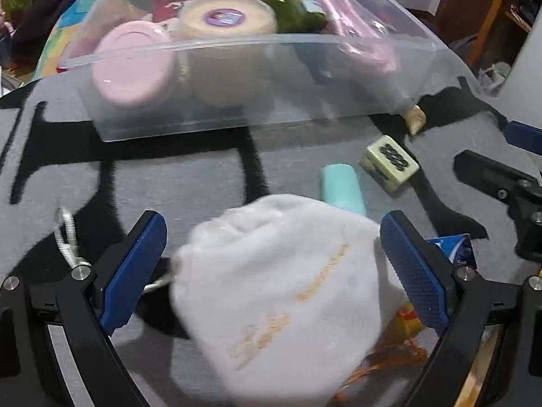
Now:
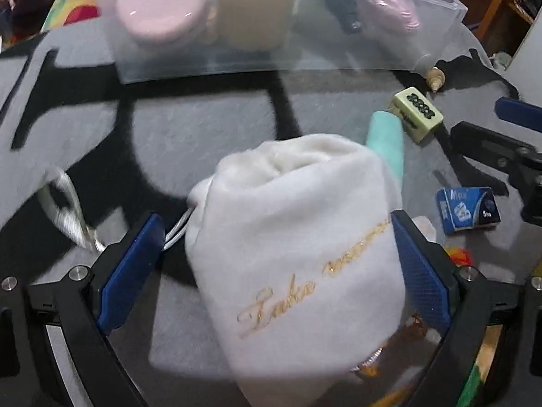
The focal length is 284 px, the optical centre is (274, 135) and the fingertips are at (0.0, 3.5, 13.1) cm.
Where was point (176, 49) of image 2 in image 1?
[150, 111]
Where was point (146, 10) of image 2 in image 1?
[119, 77]
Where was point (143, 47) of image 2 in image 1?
[119, 110]
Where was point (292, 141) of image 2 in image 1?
[254, 204]
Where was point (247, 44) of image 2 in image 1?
[219, 101]
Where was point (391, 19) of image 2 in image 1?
[365, 66]
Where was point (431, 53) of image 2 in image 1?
[410, 94]
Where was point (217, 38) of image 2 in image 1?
[191, 92]
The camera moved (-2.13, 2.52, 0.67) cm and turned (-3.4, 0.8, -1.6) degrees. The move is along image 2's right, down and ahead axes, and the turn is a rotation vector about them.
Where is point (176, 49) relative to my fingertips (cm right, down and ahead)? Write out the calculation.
In image 1: (150, 111)
Lens distortion: too large to triangulate
Depth: about 15.9 cm
Right of the camera: about -5.9 cm
Down from the camera: about -5.2 cm
Offset = (right, down, depth) - fingertips = (-5.9, -5.2, 15.9) - (0.0, 3.5, 13.1) = (-5.9, -8.7, 2.8) cm
Between the fingers? no
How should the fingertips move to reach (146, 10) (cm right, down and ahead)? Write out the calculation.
In image 1: (119, 77)
Lens distortion: too large to triangulate
Depth: about 13.1 cm
Right of the camera: about -6.9 cm
Down from the camera: about -6.7 cm
Offset = (right, down, depth) - fingertips = (-6.9, -6.7, 13.1) - (0.0, 3.5, 13.1) = (-6.9, -10.2, 0.0) cm
Between the fingers? no
